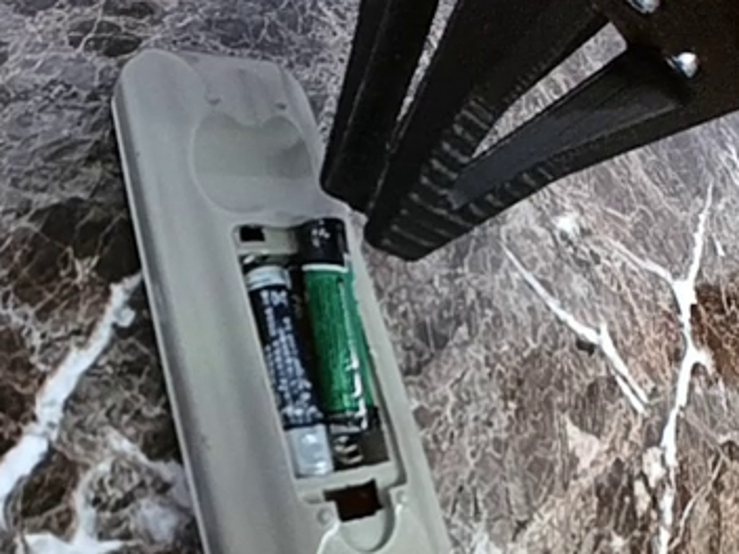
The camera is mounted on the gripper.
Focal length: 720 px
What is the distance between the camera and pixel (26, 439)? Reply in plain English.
The estimated depth of pixel (26, 439) from the camera is 0.119 m.
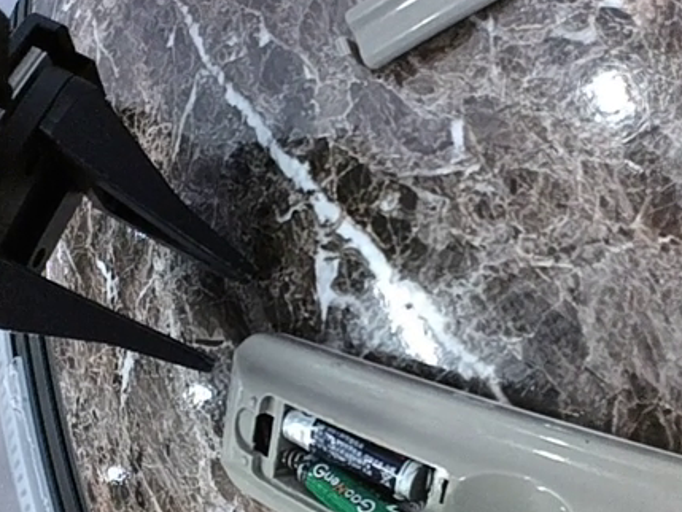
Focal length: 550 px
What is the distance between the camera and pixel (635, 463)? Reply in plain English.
The estimated depth of pixel (635, 463) from the camera is 0.085 m.
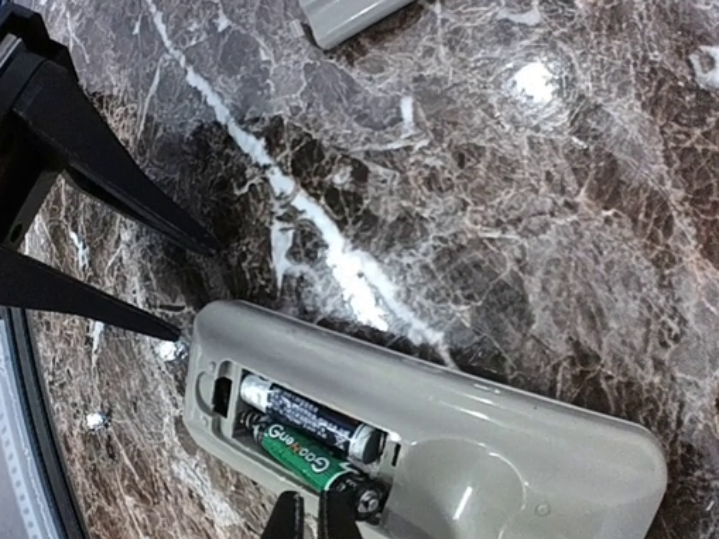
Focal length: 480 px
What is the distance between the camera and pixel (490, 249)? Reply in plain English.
The estimated depth of pixel (490, 249) from the camera is 0.112 m.
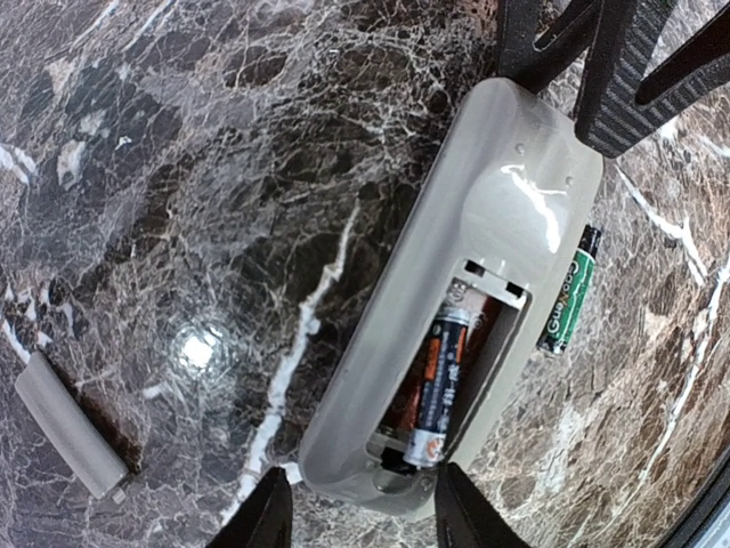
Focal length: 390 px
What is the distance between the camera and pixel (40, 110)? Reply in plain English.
The estimated depth of pixel (40, 110) from the camera is 0.101 m.
